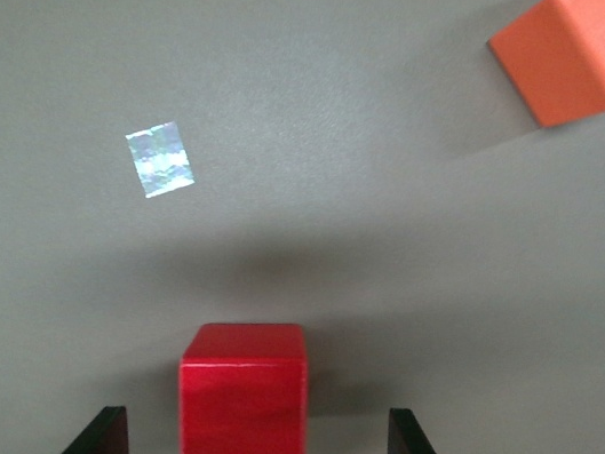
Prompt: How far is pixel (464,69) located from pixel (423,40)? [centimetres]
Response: 2.2 centimetres

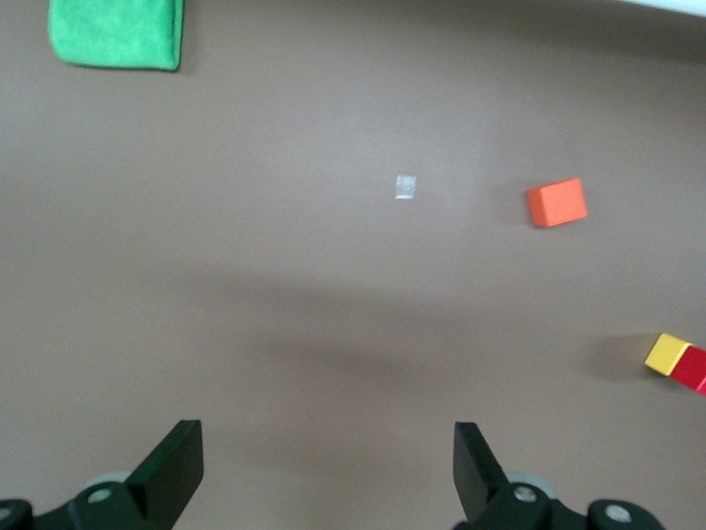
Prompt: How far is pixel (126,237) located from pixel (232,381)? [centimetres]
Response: 24.8 centimetres

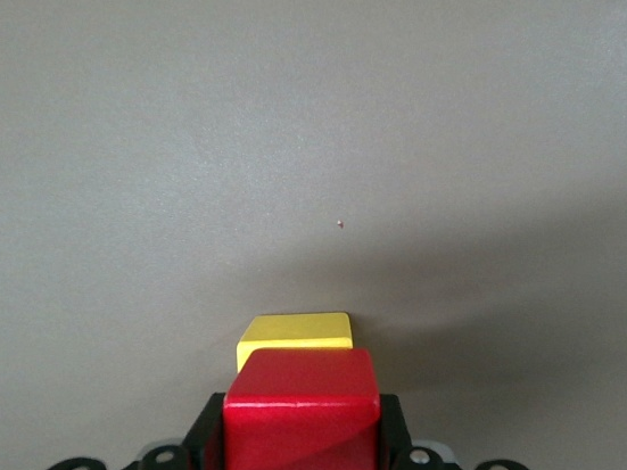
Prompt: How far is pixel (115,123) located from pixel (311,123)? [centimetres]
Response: 9.7 centimetres

